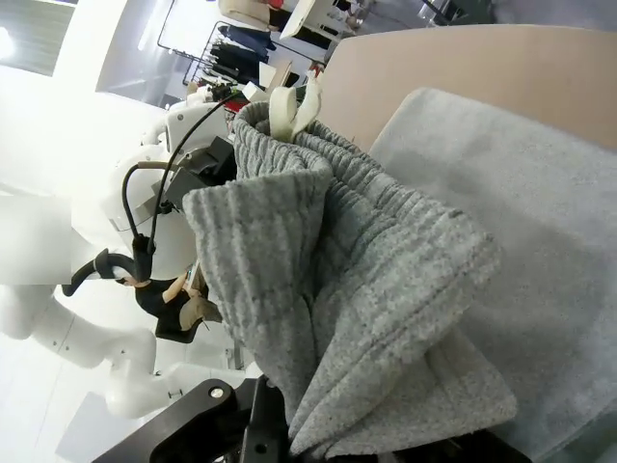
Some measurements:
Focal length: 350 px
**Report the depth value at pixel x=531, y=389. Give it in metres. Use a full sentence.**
As far as I can tell, pixel x=531, y=389 is 0.144 metres from the camera.

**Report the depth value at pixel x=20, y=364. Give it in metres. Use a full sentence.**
As far as I can tell, pixel x=20, y=364 is 1.850 metres from the camera.

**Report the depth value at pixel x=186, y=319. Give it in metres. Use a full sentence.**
As far as I can tell, pixel x=186, y=319 is 2.776 metres from the camera.

